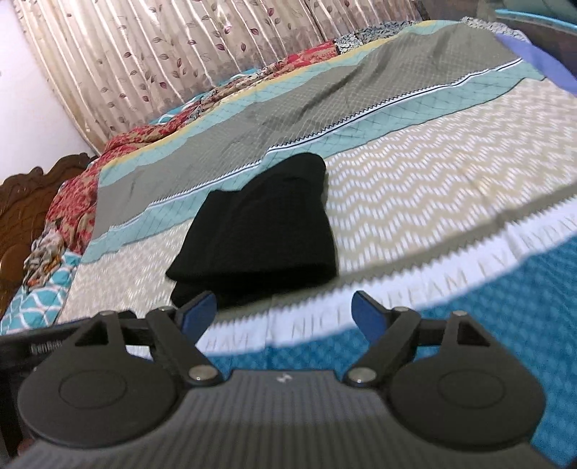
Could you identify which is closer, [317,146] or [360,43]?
[317,146]

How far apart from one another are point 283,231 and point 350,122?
28.0cm

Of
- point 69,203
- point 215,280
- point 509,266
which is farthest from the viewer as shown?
point 69,203

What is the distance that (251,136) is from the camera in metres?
0.556

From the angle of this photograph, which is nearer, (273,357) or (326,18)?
(273,357)

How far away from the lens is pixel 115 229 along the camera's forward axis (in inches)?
27.22

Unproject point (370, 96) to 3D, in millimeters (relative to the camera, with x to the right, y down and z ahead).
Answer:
(161, -260, 430)

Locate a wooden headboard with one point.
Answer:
(25,201)

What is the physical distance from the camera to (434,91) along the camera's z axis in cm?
36.7

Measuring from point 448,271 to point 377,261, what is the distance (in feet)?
0.240

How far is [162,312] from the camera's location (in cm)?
8.8

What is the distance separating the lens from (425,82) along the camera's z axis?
379 millimetres

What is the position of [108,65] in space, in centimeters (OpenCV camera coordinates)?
(-96.0, -92.0, 97.4)

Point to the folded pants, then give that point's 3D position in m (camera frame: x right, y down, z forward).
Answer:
(260, 231), at (-0.026, -0.004, 0.287)

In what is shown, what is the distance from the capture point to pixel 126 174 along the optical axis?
2.697 ft

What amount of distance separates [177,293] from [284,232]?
14.5 centimetres

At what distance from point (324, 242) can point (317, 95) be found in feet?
1.250

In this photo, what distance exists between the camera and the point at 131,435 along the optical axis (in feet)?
0.107

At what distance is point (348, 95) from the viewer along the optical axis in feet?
1.494
